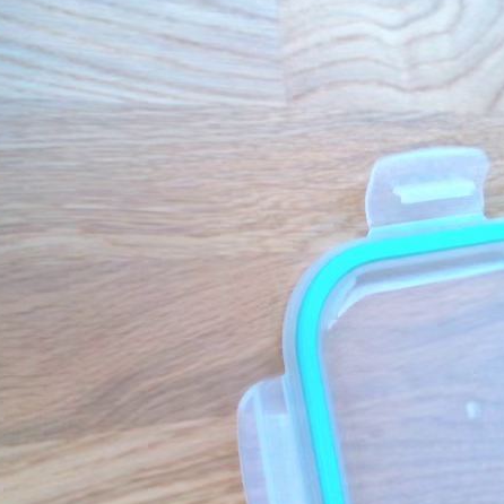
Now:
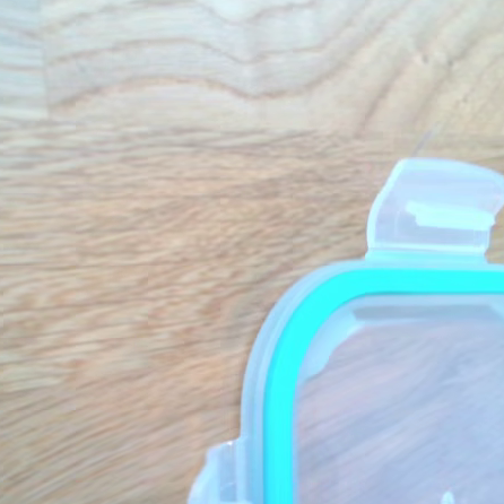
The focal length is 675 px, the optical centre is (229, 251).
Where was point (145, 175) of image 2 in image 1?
[341, 138]
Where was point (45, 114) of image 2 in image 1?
[285, 104]
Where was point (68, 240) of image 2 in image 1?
[298, 173]
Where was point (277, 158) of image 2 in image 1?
[426, 129]
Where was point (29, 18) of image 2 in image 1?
[276, 53]
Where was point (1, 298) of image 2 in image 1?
[265, 202]
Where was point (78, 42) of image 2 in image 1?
[302, 64]
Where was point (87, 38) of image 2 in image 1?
[307, 62]
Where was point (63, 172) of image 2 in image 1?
[295, 135]
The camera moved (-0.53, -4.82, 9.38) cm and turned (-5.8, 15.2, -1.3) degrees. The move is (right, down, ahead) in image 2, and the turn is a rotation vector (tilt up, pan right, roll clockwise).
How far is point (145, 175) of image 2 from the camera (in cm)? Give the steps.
Same point in image 1: (341, 138)
Lens distortion: small
Without the rotation = (341, 138) rotated by (5.8, -15.2, 1.3) degrees = (164, 68)
Parallax in y = 68 - 175 = -107 px
Pixels from centre = 68 - 251 = -183 px
Depth = (focal length · move down - pixels from centre · move ahead) / parallax = (675 · (-4.82) - (-183) · 9.38) / (-107) = (-3253.5 - (-1716.54)) / (-107) = -1536.96 / (-107) = 14.4 cm
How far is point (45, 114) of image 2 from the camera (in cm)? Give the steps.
Same point in image 1: (285, 104)
Lens distortion: small
Without the rotation = (285, 104) rotated by (5.8, -15.2, 1.3) degrees = (108, 27)
Parallax in y = 27 - 114 = -87 px
Pixels from centre = 27 - 251 = -224 px
Depth = (focal length · move down - pixels from centre · move ahead) / parallax = (675 · (-4.82) - (-224) · 9.38) / (-87) = (-3253.5 - (-2101.12)) / (-87) = -1152.38 / (-87) = 13.2 cm
